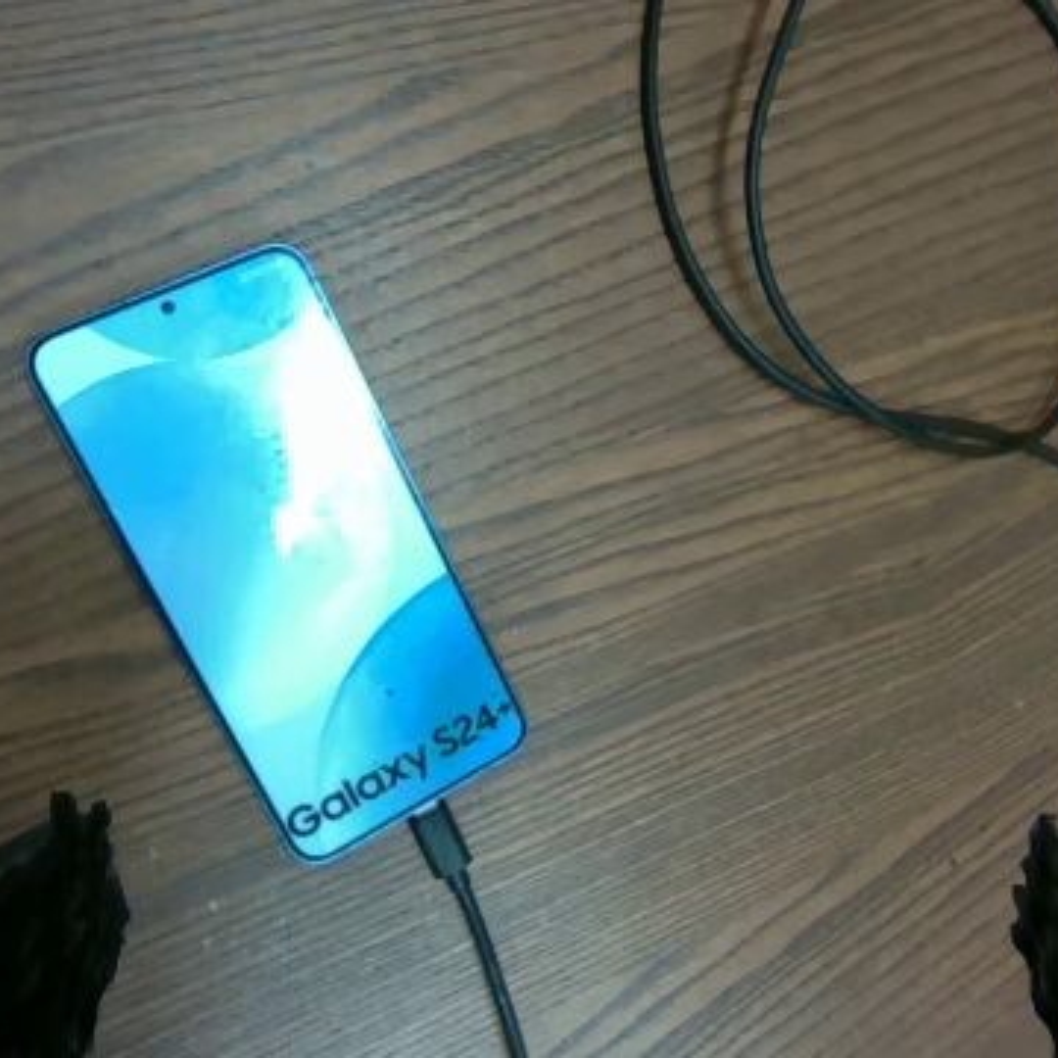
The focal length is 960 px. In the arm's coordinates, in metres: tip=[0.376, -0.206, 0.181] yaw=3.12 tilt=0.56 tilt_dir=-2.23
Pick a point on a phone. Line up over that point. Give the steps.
Phone: at (213, 409)
Where the gripper would land: (347, 639)
Gap right in the picture ≈ -0.035 m
Gap up in the picture ≈ 0.061 m
Picture right, in the arm's axes = (cos(yaw), sin(yaw)) = (cos(3.12), sin(3.12)) = (-1.000, 0.022)
Picture up, in the arm's axes = (-sin(yaw), cos(yaw)) = (-0.022, -1.000)
Move = gap right × picture right + gap up × picture up = -0.035 × (-1.000, 0.022) + 0.061 × (-0.022, -1.000) = (0.034, -0.062) m
Goal = tip + move = (0.376, -0.206) + (0.034, -0.062) = (0.410, -0.268) m
Distance to move = √(0.034² + (-0.062)²) = 0.071 m
Lined up already (within 0.02 m)? 0.071 ≥ 0.02, so no
